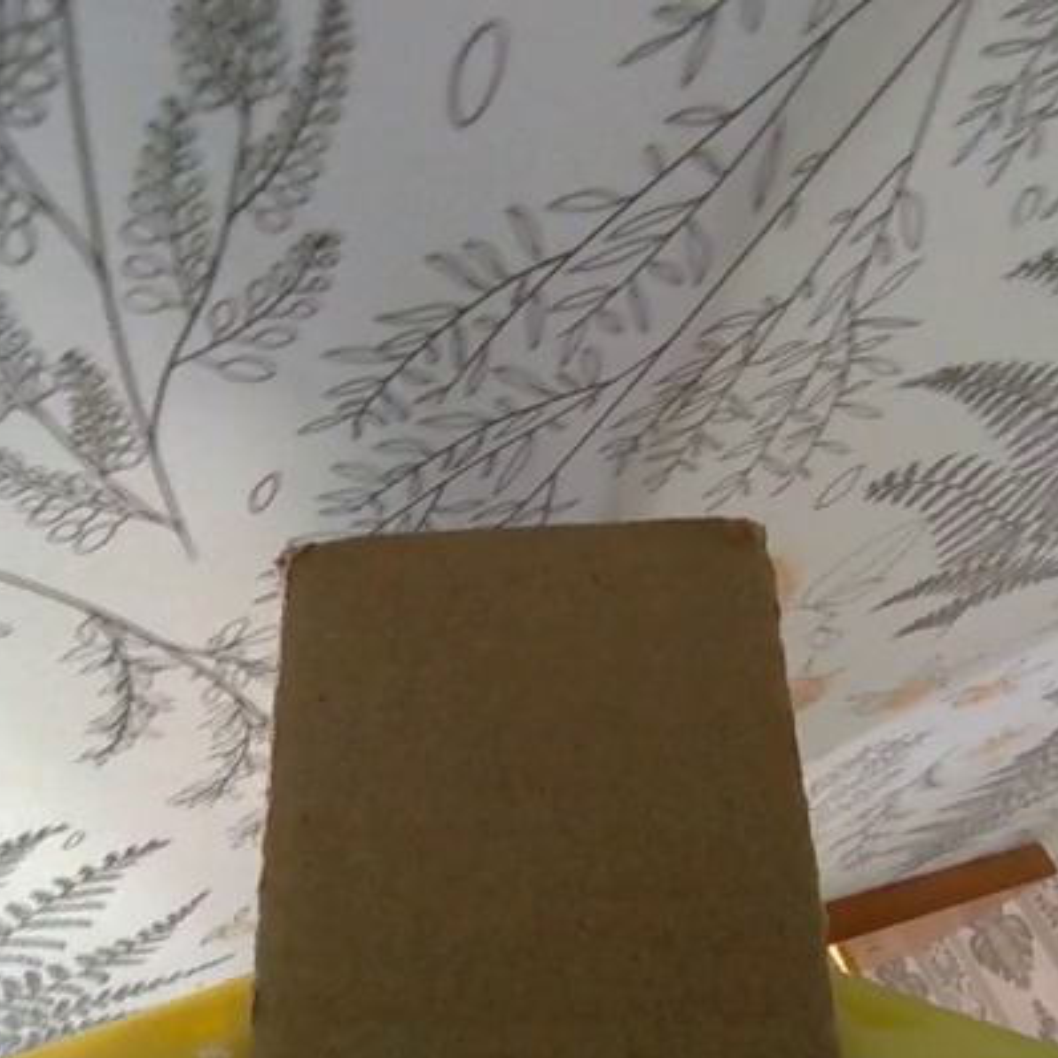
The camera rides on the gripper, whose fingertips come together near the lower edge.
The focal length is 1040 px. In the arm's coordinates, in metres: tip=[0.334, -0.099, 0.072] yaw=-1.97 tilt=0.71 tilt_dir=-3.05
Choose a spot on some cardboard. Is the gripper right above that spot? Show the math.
Cardboard: pixel (543, 1043)
Spot straight below the gripper: (343, 536)
Offset right in the picture ≈ -0.002 m
Offset up in the picture ≈ 0.025 m, after correcting for the viewing angle (in raw pixels, the point is below the landing spot)
Picture right, in the arm's axes = (cos(yaw), sin(yaw)) = (cos(-1.97), sin(-1.97)) = (-0.389, -0.921)
Picture up, in the arm's axes = (-sin(yaw), cos(yaw)) = (0.921, -0.389)
Move = offset right * picture right + offset up * picture up = -0.002 * (-0.389, -0.921) + 0.025 * (0.921, -0.389) = (0.024, -0.008) m
New position = tip + move = (0.334, -0.099) + (0.024, -0.008) = (0.358, -0.107) m
Distance to move = sqrt(0.024^2 + (-0.008)^2) = 0.025 m
Lined up (within 0.02 m)? 0.025 >= 0.02, so no
